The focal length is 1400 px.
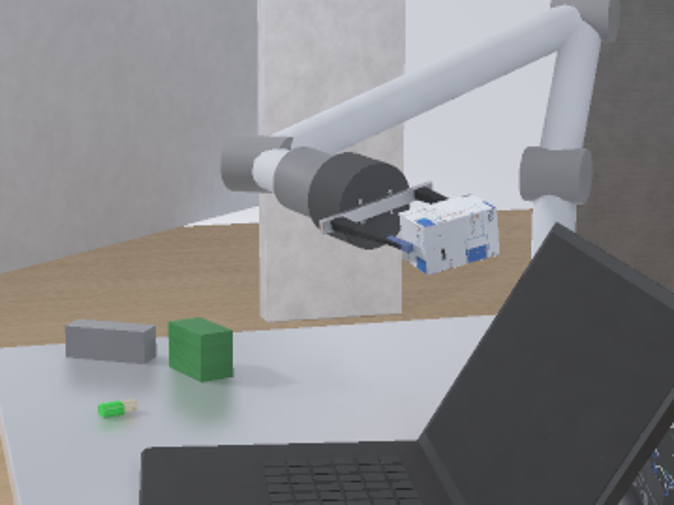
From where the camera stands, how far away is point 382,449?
116.2cm

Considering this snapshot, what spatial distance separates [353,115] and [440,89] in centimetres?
10.3

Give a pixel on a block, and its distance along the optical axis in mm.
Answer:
(111, 340), 1463 mm

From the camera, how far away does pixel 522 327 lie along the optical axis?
3.627ft

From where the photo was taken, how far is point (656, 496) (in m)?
1.024

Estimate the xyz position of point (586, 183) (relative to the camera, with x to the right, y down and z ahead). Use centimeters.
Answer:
(26.7, -7.4, 153.3)

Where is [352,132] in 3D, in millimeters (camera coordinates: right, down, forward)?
(15, -126, 1473)

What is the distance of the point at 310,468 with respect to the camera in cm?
111.5

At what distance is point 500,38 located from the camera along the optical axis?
1.542m

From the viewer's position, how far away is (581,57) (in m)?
1.557

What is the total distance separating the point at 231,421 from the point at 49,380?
0.233 metres

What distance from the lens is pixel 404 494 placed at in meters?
1.058

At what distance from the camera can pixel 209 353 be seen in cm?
139.3
